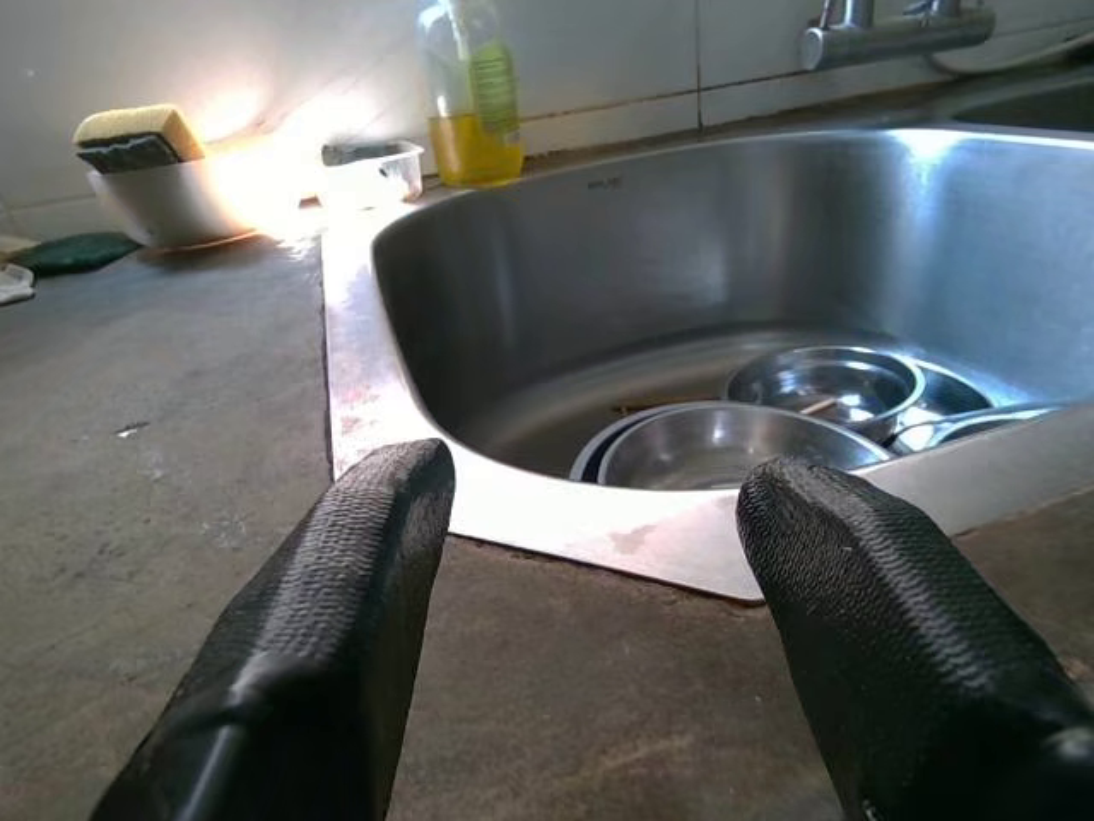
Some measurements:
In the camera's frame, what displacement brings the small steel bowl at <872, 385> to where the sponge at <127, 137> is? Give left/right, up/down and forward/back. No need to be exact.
Left 51 cm, then up 15 cm, then back 12 cm.

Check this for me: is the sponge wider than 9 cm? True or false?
False.

